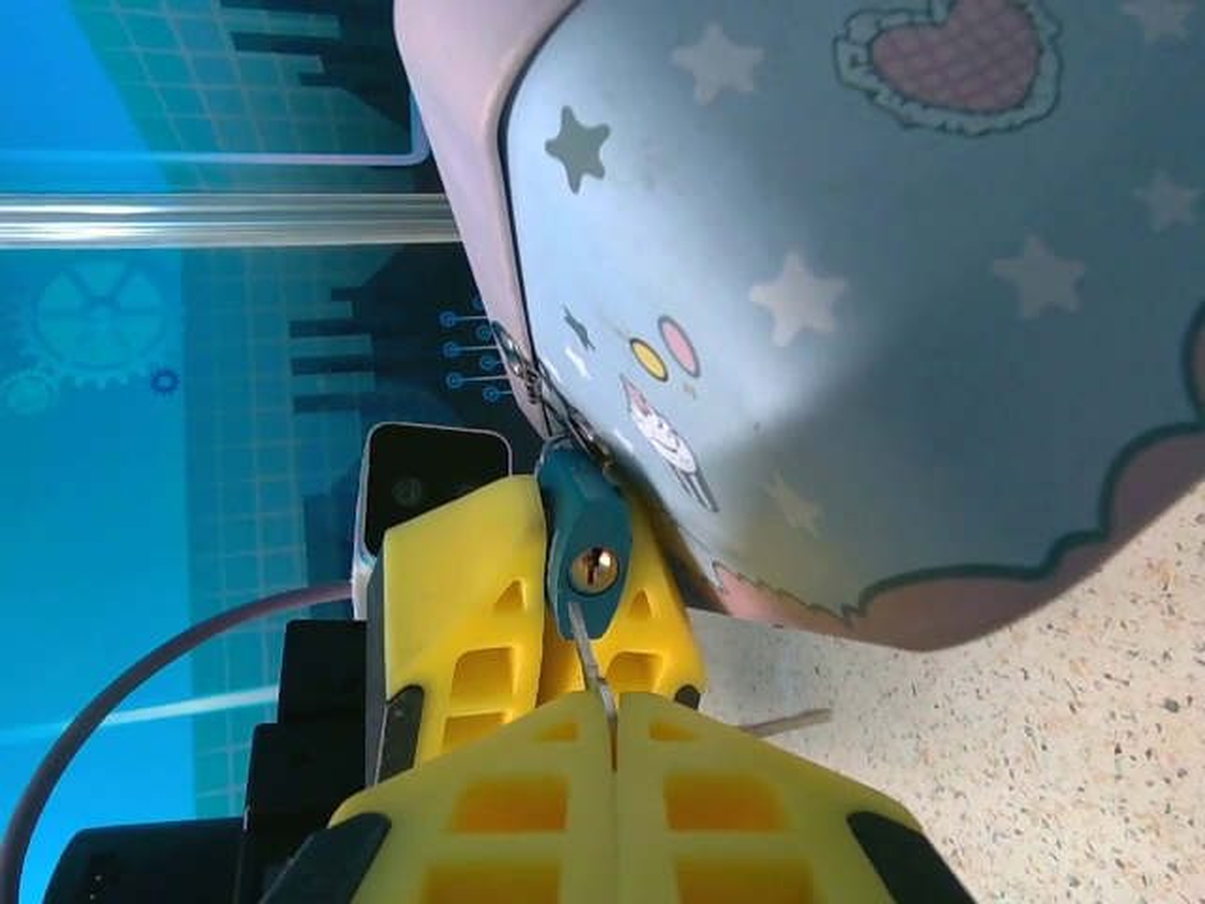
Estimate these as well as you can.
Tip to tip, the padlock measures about 0.03 m.
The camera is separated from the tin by 0.05 m.
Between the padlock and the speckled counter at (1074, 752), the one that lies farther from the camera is the speckled counter.
